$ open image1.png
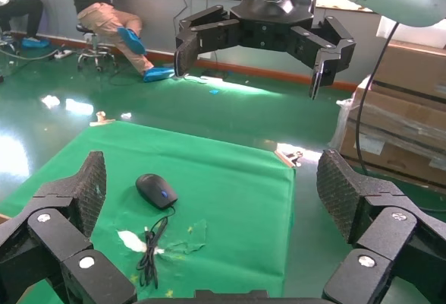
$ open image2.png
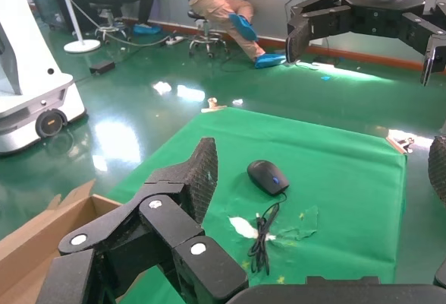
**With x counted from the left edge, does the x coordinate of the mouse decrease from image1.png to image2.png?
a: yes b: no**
b

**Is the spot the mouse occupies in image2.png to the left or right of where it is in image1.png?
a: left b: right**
b

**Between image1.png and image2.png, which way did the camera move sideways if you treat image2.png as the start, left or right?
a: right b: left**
a

